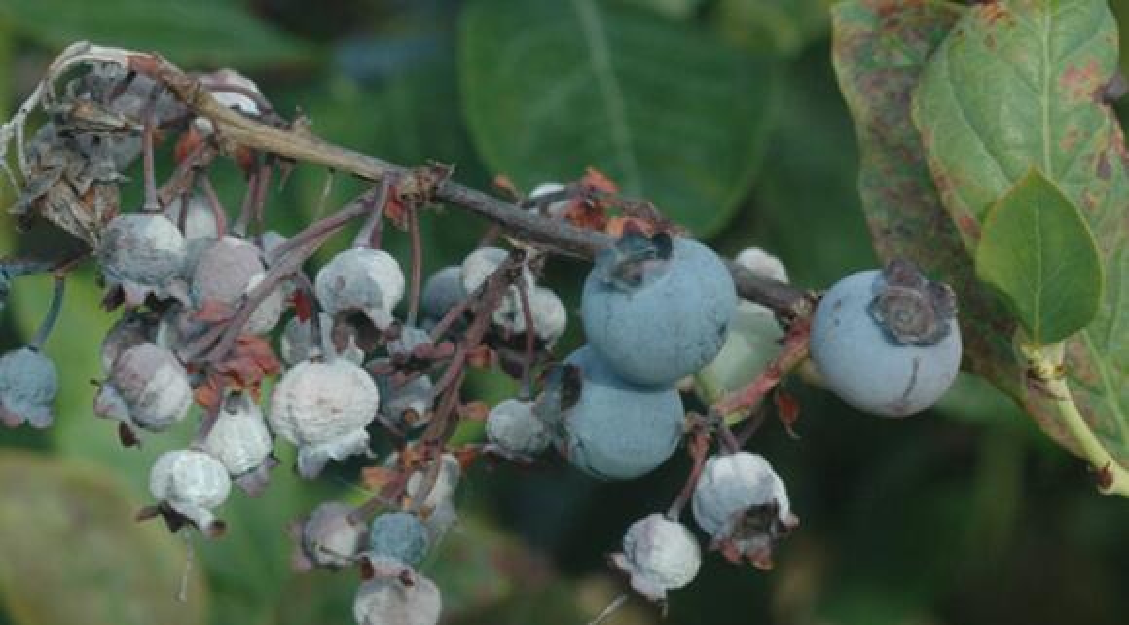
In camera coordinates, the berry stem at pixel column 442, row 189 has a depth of 263 millimetres.
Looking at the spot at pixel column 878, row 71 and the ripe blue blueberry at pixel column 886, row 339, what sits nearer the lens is the ripe blue blueberry at pixel column 886, row 339.
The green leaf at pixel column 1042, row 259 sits 268 millimetres from the camera.
